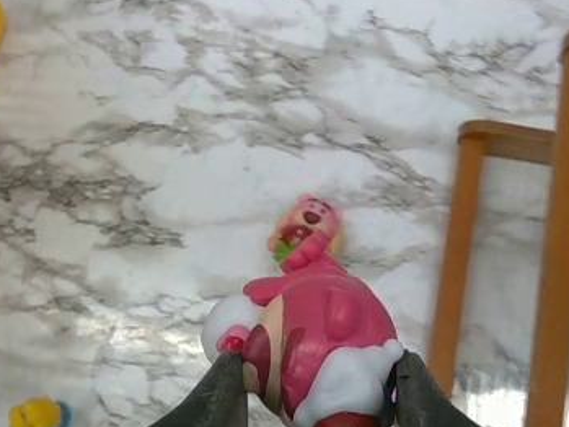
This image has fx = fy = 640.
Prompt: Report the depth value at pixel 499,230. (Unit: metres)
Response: 0.509 meters

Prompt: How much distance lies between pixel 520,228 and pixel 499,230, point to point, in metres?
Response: 0.018 meters

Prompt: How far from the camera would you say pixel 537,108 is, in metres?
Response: 0.542 meters

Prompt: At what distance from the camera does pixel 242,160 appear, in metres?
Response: 0.550 meters

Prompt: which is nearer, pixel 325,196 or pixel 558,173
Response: Pixel 558,173

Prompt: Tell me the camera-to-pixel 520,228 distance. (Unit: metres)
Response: 0.508 meters

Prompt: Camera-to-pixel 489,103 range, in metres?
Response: 0.547 meters

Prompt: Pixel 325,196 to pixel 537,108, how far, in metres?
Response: 0.199 meters

